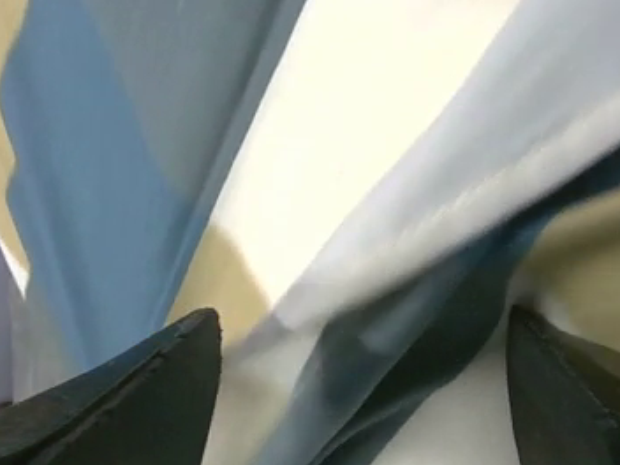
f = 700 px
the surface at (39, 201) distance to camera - 303 mm
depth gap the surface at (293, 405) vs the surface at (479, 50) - 42 mm
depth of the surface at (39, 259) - 311 mm
